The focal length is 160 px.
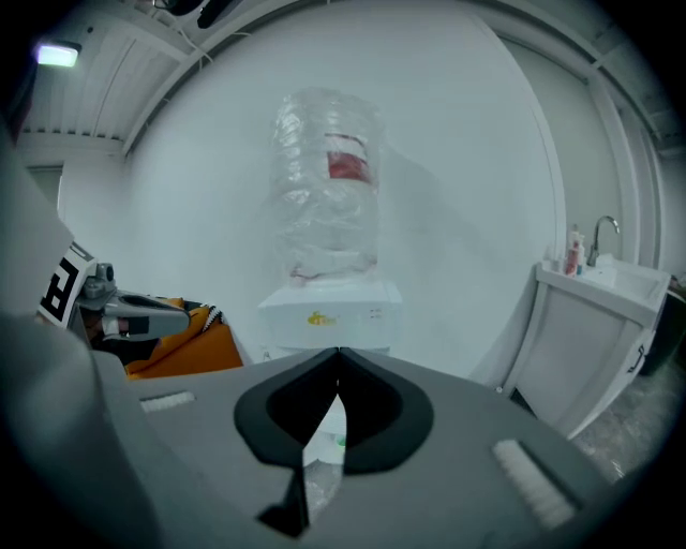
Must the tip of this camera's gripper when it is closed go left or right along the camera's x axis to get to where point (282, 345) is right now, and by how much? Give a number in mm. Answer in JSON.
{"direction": "left", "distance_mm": 141}

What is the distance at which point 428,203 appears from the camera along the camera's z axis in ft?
1.788

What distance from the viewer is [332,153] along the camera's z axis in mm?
311

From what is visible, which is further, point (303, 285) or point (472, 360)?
point (472, 360)

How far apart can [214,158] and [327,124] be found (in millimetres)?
848

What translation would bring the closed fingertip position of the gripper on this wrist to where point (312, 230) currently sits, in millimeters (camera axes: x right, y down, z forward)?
(-58, -142, 252)

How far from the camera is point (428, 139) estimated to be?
482mm

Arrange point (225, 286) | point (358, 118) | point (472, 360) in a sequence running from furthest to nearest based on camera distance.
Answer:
point (225, 286), point (472, 360), point (358, 118)

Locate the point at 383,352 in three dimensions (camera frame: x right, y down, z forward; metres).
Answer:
(0.094, 0.187, 0.335)

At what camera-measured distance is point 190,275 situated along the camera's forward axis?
0.911 metres

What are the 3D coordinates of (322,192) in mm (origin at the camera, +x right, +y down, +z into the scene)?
(-42, -168, 335)

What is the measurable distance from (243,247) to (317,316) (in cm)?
64.3

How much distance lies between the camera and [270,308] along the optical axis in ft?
1.177

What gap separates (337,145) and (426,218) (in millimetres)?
425

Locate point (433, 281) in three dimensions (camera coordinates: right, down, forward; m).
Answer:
(0.376, 0.051, 0.608)

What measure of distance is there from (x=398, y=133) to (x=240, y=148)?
0.753m

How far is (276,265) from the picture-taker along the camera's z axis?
2.399 ft

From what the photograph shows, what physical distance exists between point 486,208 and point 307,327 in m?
0.759

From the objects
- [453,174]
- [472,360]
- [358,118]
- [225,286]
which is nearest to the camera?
[358,118]

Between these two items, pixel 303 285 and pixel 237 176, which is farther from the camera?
pixel 237 176

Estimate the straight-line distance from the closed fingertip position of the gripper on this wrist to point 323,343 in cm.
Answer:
27.3

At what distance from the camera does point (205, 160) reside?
694 mm

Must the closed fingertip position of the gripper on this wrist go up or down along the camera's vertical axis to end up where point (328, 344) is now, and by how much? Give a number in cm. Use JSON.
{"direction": "down", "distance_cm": 12.0}

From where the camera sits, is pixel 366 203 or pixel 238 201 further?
pixel 238 201

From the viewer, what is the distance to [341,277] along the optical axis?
401mm

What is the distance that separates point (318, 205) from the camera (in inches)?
13.48

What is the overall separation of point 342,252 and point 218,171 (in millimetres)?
909
